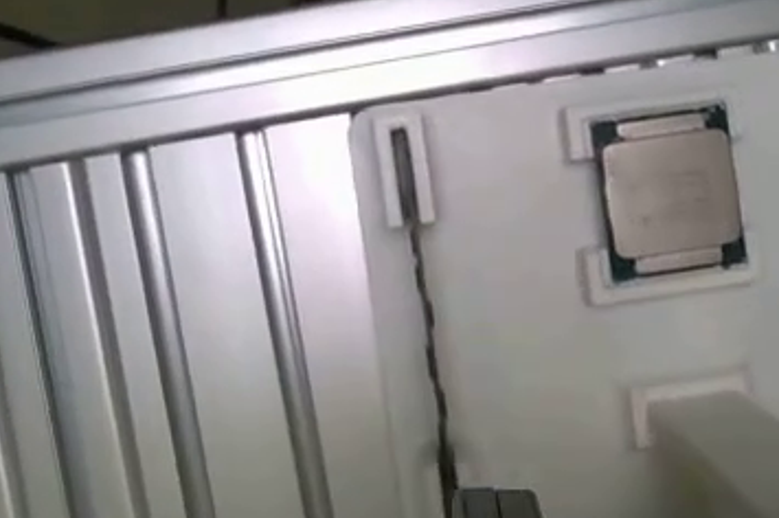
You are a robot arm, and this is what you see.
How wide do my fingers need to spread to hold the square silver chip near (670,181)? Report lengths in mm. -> 42mm.
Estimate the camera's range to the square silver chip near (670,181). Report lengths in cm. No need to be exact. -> 28cm.
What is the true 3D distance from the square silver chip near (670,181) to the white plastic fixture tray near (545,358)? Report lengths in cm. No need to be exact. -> 7cm.
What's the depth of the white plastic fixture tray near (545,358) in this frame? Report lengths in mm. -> 289mm.
